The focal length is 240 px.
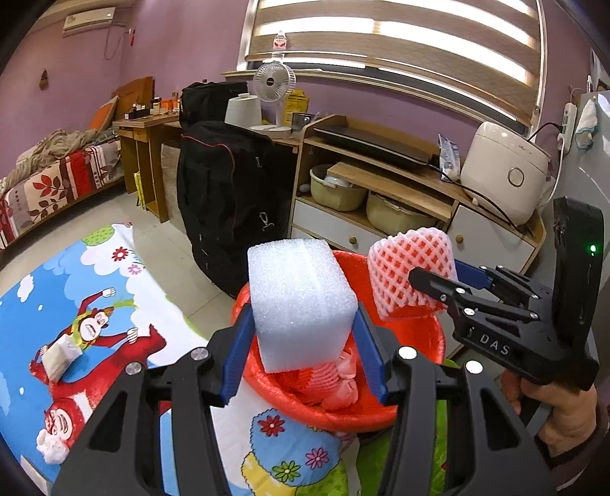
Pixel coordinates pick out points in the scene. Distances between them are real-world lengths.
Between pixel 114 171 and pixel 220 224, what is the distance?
5.467 feet

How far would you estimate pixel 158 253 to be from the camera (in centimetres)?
121.0

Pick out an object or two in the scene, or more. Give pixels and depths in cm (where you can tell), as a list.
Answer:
- red bin [343, 416]: 16.7 cm
- white foam block [301, 304]: 10.9 cm
- pink foam net [395, 268]

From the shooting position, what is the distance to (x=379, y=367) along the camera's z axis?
7.0cm

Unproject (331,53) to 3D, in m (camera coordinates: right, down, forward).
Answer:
(0.125, -0.876, 0.764)

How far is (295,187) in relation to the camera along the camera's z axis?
2.550 feet

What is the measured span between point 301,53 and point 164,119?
0.85 meters

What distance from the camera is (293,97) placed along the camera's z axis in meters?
0.90

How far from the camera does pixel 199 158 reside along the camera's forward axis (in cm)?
71.4

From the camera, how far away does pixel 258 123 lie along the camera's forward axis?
0.86 m

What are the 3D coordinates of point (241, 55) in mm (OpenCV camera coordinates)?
(-349, -1094, 944)

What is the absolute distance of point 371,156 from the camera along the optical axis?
60.9 cm

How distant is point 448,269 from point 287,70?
0.80m

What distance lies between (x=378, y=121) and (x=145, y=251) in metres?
1.42

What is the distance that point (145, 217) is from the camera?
4.794 feet

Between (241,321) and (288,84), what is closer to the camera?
(241,321)

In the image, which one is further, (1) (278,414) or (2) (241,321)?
(1) (278,414)

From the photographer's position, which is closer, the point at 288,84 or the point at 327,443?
the point at 327,443
